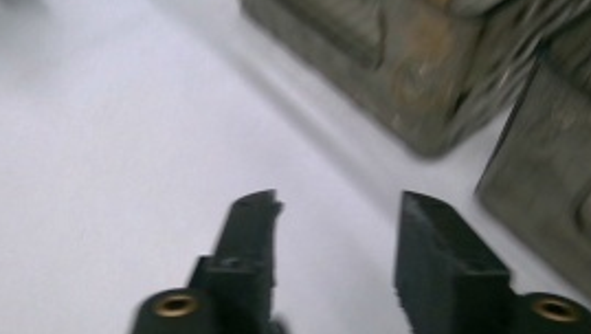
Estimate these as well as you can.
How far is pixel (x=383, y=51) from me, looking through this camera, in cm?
19
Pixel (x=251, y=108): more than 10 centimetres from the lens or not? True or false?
True
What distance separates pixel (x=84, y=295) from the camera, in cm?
19
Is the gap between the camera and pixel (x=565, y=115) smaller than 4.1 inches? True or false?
False
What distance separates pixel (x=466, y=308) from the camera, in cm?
7
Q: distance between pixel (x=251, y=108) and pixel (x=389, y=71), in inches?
3
